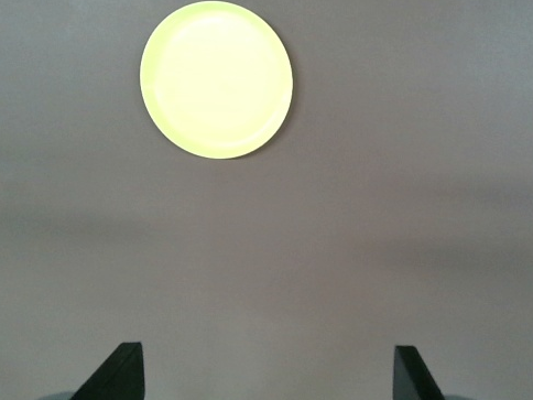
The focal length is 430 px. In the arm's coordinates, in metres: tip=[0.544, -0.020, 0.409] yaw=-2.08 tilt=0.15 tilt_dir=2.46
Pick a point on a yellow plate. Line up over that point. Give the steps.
Yellow plate: at (216, 83)
Spot straight below the gripper: (297, 166)
Gap right in the picture ≈ -0.098 m
Gap up in the picture ≈ 0.107 m
Picture right, in the arm's axes = (cos(yaw), sin(yaw)) = (cos(-2.08), sin(-2.08)) = (-0.487, -0.873)
Picture up, in the arm's axes = (-sin(yaw), cos(yaw)) = (0.873, -0.487)
Move = gap right × picture right + gap up × picture up = -0.098 × (-0.487, -0.873) + 0.107 × (0.873, -0.487) = (0.141, 0.033) m
New position = tip + move = (0.544, -0.020) + (0.141, 0.033) = (0.685, 0.013) m
Distance to move = √(0.141² + 0.033²) = 0.145 m
Lined up before moving (within 0.02 m)? 0.145 ≥ 0.02, so no
